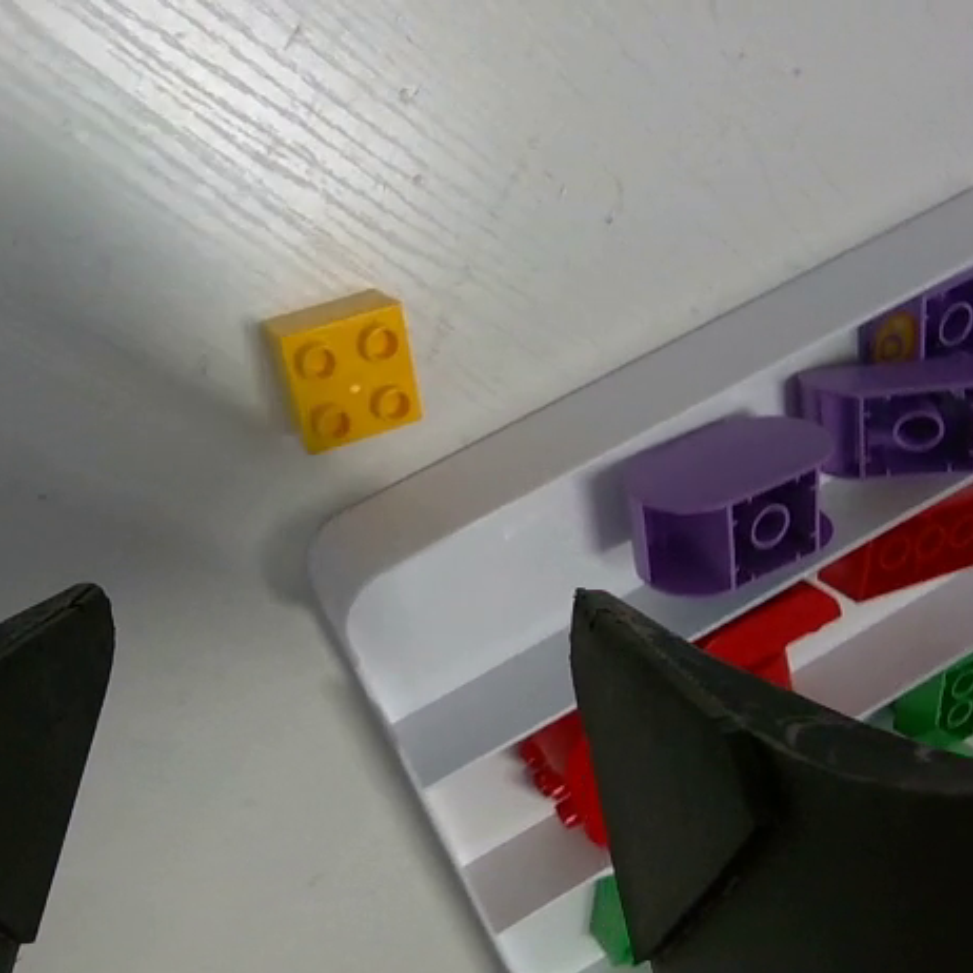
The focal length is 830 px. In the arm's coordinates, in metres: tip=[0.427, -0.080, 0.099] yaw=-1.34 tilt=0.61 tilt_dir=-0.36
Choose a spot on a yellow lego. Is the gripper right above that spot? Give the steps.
Yellow lego: pixel (344, 352)
Where the gripper would land: (234, 463)
Offset right in the image ≈ 0.024 m
Offset up in the image ≈ 0.032 m
Image right, in the arm's axes = (cos(yaw), sin(yaw)) = (cos(-1.34), sin(-1.34)) = (0.229, -0.973)
Image up, in the arm's axes = (-sin(yaw), cos(yaw)) = (0.973, 0.229)
Move = offset right * image right + offset up * image up = 0.024 * (0.229, -0.973) + 0.032 * (0.973, 0.229) = (0.037, -0.016) m
New position = tip + move = (0.427, -0.080) + (0.037, -0.016) = (0.464, -0.096) m
Length of the move = sqrt(0.037^2 + (-0.016)^2) = 0.040 m
Lined up (within 0.02 m)? 0.040 >= 0.02, so no
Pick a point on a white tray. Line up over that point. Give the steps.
White tray: pixel (447, 580)
Where the gripper would land: (234, 463)
Offset right in the image ≈ 0.063 m
Offset up in the image ≈ -0.045 m
Image right, in the arm's axes = (cos(yaw), sin(yaw)) = (cos(-1.34), sin(-1.34)) = (0.229, -0.973)
Image up, in the arm's axes = (-sin(yaw), cos(yaw)) = (0.973, 0.229)
Move = offset right * image right + offset up * image up = 0.063 * (0.229, -0.973) + (-0.045) * (0.973, 0.229) = (-0.029, -0.072) m
New position = tip + move = (0.427, -0.080) + (-0.029, -0.072) = (0.398, -0.152) m
Length of the move = sqrt((-0.029)^2 + (-0.072)^2) = 0.078 m
Already lined up (within 0.02 m)? 0.078 >= 0.02, so no
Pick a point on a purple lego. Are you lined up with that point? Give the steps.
Purple lego: pixel (723, 495)
Where the gripper would land: (234, 463)
Offset right in the image ≈ 0.125 m
Offset up in the image ≈ -0.010 m
Image right, in the arm's axes = (cos(yaw), sin(yaw)) = (cos(-1.34), sin(-1.34)) = (0.229, -0.973)
Image up, in the arm's axes = (-sin(yaw), cos(yaw)) = (0.973, 0.229)
Move = offset right * image right + offset up * image up = 0.125 * (0.229, -0.973) + (-0.010) * (0.973, 0.229) = (0.019, -0.124) m
New position = tip + move = (0.427, -0.080) + (0.019, -0.124) = (0.446, -0.204) m
Length of the move = sqrt(0.019^2 + (-0.124)^2) = 0.125 m
Lined up (within 0.02 m)? 0.125 >= 0.02, so no
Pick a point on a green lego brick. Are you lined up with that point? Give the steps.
Green lego brick: pixel (952, 706)
Where the gripper would land: (234, 463)
Offset right in the image ≈ 0.287 m
Offset up in the image ≈ -0.131 m
Image right, in the arm's axes = (cos(yaw), sin(yaw)) = (cos(-1.34), sin(-1.34)) = (0.229, -0.973)
Image up, in the arm's axes = (-sin(yaw), cos(yaw)) = (0.973, 0.229)
Move = offset right * image right + offset up * image up = 0.287 * (0.229, -0.973) + (-0.131) * (0.973, 0.229) = (-0.062, -0.309) m
New position = tip + move = (0.427, -0.080) + (-0.062, -0.309) = (0.365, -0.389) m
Length of the move = sqrt((-0.062)^2 + (-0.309)^2) = 0.315 m
Lined up (within 0.02 m)? 0.315 >= 0.02, so no
